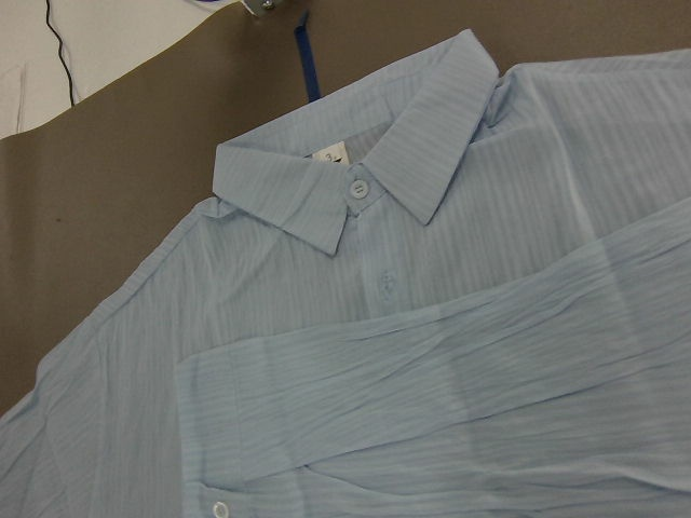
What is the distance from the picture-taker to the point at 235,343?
13.99 inches

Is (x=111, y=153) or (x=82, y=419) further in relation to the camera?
(x=111, y=153)

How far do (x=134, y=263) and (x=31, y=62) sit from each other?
0.531 m

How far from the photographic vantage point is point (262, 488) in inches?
12.67

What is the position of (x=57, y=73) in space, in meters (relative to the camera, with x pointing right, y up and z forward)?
(-0.410, 0.261, 0.706)

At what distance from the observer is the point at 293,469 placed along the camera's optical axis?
0.316 meters

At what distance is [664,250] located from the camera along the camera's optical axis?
0.833 ft

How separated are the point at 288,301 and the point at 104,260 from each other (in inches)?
7.63

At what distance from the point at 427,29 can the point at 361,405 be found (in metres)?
0.254

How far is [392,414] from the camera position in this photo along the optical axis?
0.971 feet

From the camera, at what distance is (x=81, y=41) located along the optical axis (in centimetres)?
69.9

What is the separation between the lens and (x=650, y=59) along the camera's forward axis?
0.909 feet

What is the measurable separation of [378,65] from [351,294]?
164 mm

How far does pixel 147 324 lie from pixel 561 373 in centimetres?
30.3

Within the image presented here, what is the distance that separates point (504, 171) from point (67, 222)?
39.2 centimetres

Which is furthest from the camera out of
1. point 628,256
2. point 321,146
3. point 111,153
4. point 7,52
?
point 7,52

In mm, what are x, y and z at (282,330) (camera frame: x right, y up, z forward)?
(-44, -50, 342)

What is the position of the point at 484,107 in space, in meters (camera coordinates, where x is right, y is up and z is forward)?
(0.086, 0.094, 0.312)

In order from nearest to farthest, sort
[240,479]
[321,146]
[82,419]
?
[240,479] < [321,146] < [82,419]

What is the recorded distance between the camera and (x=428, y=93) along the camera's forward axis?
1.087ft

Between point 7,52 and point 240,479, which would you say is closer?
point 240,479

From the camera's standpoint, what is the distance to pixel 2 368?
46.1 centimetres

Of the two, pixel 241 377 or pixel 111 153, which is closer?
pixel 241 377
